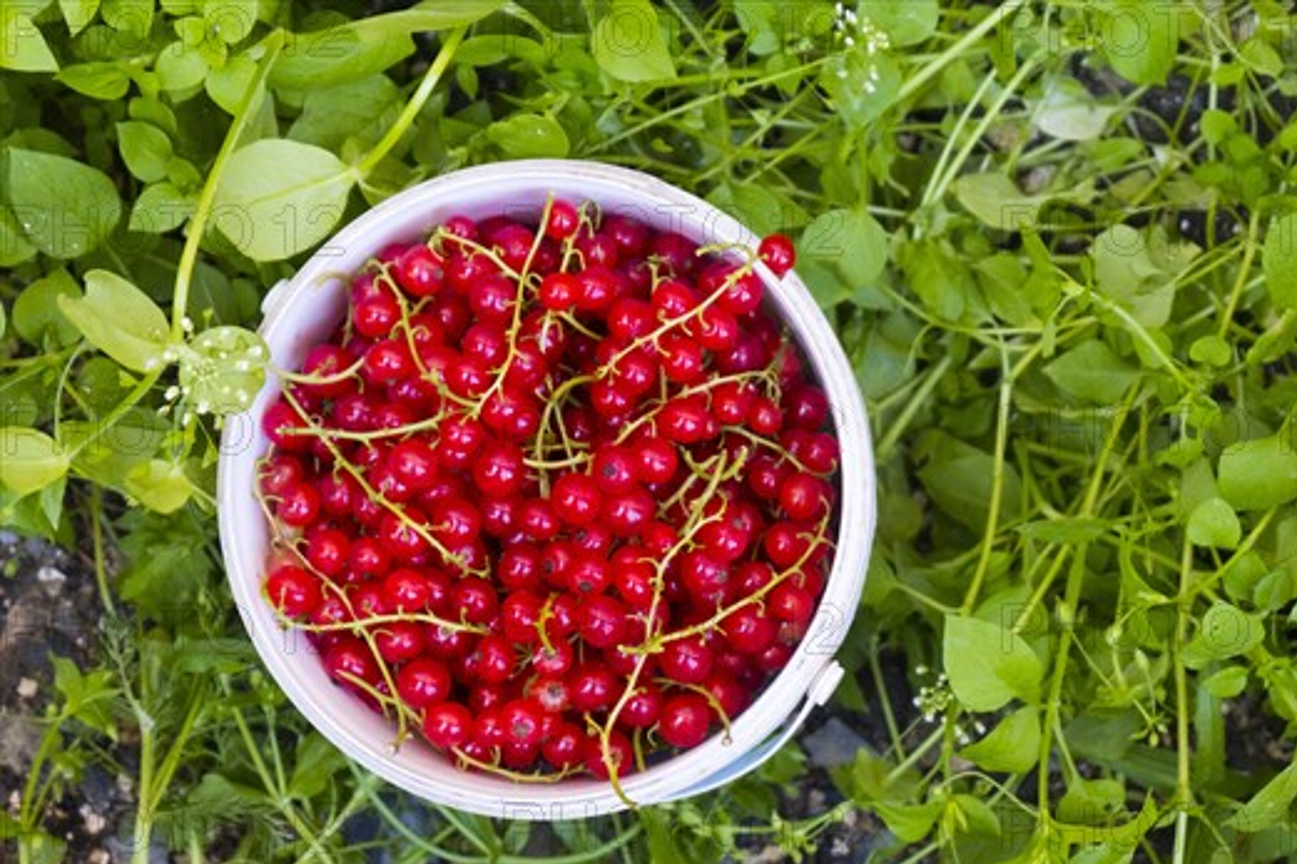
What's the depth to the basket of red berries, in millimeters? Somewhere near 549 mm.
Along the viewing direction, how far away is the white plastic bucket, in millimeters? Close to 548 mm.
What distance is there between the green leaf located at x=280, y=197 and the white plastic bucket located at x=369, y=728, in millimeters? roughly 115 mm
Point x=780, y=63 and the basket of red berries located at x=548, y=491: distance, in millimeters? They're about 108 mm apart.
